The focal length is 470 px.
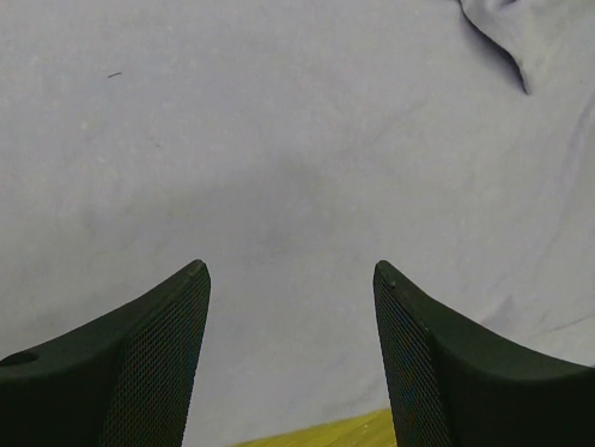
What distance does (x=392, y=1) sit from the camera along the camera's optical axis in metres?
0.267

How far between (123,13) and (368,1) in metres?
0.132

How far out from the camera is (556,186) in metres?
0.308

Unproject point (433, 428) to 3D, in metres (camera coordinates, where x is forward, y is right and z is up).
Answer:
(0.078, 0.023, -0.034)

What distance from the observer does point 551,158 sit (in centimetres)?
30.6

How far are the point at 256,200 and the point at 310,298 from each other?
0.201 ft

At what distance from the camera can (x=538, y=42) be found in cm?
29.0

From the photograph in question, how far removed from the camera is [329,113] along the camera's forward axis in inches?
10.16

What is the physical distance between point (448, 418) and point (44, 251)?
20.4 centimetres

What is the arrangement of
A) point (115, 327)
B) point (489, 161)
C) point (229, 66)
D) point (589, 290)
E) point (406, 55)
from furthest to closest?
point (589, 290)
point (489, 161)
point (406, 55)
point (229, 66)
point (115, 327)

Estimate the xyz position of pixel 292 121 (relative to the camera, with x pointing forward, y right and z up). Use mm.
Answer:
(252, -2, 55)

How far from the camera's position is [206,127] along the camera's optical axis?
0.238 metres

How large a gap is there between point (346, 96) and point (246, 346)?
0.147 meters

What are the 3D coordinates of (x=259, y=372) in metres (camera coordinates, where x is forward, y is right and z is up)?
(0.251, -0.020, -0.079)

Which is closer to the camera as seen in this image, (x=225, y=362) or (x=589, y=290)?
(x=225, y=362)

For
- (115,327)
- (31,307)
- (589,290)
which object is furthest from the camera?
(589,290)

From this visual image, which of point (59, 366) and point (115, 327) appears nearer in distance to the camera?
point (59, 366)

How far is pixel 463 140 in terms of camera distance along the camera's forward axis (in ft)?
0.936

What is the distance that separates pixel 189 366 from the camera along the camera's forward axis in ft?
0.411

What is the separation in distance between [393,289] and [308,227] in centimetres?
14.2

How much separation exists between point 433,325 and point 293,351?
0.571 ft

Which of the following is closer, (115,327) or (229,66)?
(115,327)

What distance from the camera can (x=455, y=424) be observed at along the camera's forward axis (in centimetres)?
6.6
